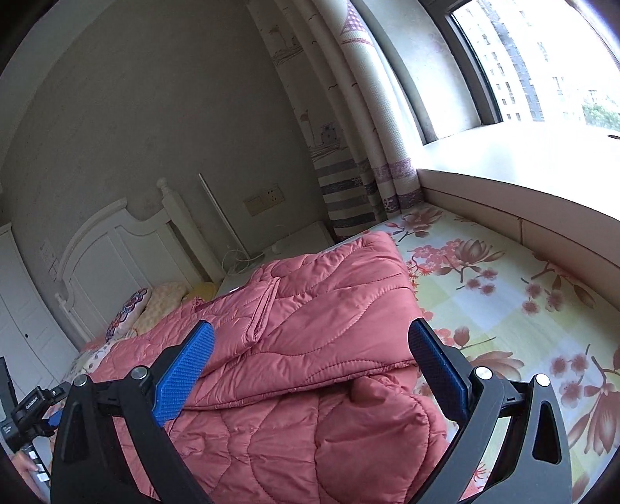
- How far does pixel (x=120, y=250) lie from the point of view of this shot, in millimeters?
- Approximately 1030 mm.
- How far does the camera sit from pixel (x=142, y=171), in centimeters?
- I'd say 94.0 cm.
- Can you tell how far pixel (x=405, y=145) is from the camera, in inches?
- 14.1 in.
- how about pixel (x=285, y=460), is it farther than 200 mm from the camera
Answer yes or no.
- No
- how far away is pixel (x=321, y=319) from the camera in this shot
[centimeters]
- It's about 19.0 cm away.
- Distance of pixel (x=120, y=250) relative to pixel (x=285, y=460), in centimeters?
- approx 138.7 cm
